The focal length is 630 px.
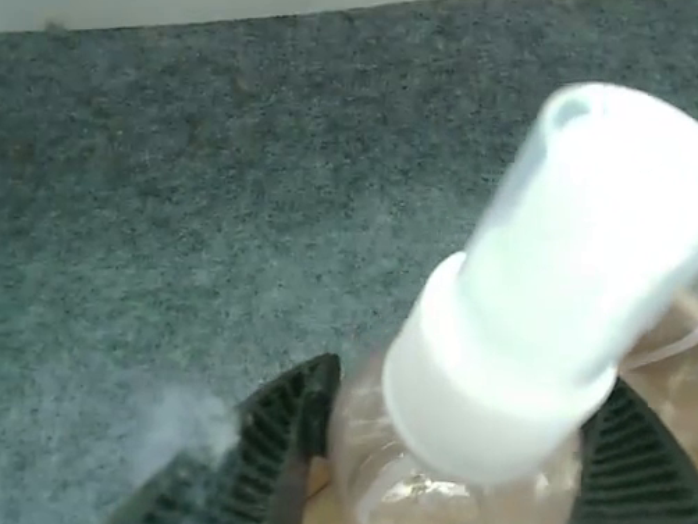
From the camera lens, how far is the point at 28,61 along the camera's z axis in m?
0.267

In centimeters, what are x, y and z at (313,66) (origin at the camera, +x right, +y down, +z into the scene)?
(-1.5, -8.2, 26.4)

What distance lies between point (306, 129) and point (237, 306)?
0.259 feet

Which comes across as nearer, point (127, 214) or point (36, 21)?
point (127, 214)

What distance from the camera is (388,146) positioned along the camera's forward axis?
0.793 feet

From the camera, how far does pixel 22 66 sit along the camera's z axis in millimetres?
266

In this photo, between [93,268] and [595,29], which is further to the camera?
[595,29]

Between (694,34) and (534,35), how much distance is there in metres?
0.074

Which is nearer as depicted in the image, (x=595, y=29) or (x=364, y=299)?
(x=364, y=299)

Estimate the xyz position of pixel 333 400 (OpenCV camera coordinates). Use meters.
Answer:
(-0.003, 0.024, 0.111)

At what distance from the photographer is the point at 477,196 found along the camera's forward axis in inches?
9.01

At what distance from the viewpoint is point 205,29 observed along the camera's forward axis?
10.88 inches

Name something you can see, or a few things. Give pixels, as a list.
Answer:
- clear bottle (416, 509)

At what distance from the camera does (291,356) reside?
0.199 m

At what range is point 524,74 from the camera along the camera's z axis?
261mm

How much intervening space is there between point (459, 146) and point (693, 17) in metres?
0.140

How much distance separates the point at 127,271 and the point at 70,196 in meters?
0.040

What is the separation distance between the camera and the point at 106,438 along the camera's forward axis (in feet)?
0.615
